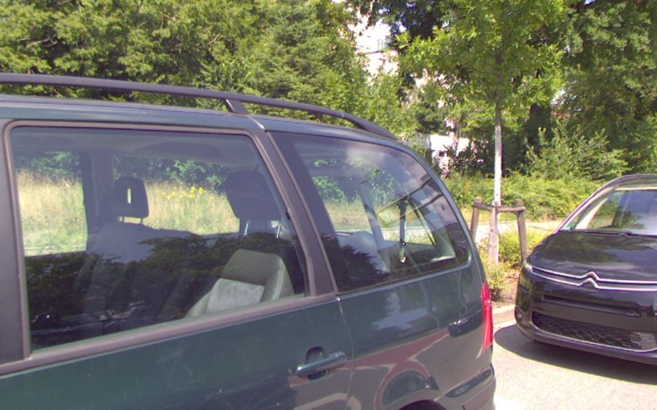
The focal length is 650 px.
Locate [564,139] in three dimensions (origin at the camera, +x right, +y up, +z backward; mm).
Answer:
(8686, 2375, -24827)

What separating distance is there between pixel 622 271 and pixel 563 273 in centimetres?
46

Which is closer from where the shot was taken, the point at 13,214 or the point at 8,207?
the point at 8,207

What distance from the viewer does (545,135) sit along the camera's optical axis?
26159 mm

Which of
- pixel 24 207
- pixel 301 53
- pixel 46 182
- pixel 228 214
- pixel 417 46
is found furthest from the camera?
pixel 301 53

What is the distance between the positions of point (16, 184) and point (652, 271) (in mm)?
4792

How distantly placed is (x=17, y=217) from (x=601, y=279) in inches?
187

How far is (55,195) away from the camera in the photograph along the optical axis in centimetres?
164

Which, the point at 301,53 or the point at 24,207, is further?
the point at 301,53

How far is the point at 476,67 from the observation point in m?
8.90

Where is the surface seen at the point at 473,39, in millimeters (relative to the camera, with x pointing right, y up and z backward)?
(1872, 2092, -8597)

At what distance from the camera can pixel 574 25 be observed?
24.1 m

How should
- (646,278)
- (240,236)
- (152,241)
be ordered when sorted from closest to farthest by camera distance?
(152,241) → (240,236) → (646,278)

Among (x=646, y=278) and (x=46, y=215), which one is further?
(x=646, y=278)

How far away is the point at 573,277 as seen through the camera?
17.9 ft

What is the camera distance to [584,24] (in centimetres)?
2410

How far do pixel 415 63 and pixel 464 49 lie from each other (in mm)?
677

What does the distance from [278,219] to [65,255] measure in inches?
48.5

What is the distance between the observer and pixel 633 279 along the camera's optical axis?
5.21 m

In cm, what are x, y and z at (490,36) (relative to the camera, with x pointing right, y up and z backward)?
(205, 209, -845)

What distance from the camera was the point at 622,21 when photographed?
24311mm

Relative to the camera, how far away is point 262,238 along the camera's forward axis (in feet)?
12.4

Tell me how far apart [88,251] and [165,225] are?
1.90ft
